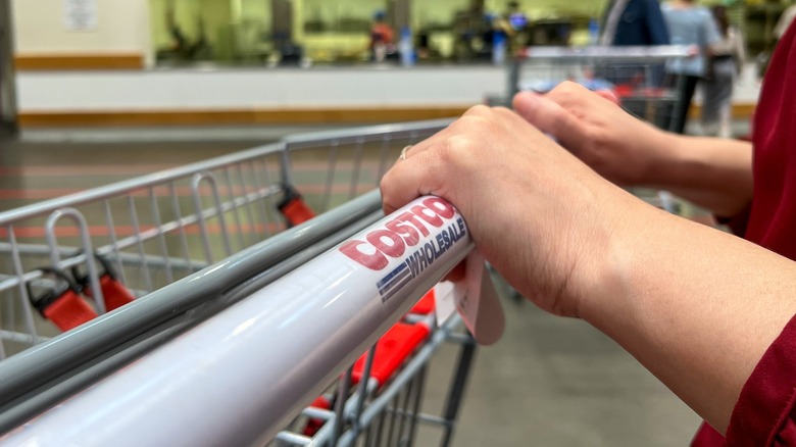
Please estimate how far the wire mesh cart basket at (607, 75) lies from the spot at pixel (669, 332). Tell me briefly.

My estimate is 2.61 meters.

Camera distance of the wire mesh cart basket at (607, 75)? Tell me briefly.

Its depth is about 3.66 meters.

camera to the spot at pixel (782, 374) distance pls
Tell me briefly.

It's roughly 1.15 meters from the lens.

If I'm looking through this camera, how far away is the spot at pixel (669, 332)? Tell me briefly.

Roughly 1.21 meters from the viewpoint.

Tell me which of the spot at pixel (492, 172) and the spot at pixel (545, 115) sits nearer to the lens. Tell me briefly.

The spot at pixel (492, 172) is closer.

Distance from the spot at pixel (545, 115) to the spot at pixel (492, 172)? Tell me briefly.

They're about 0.38 meters apart.

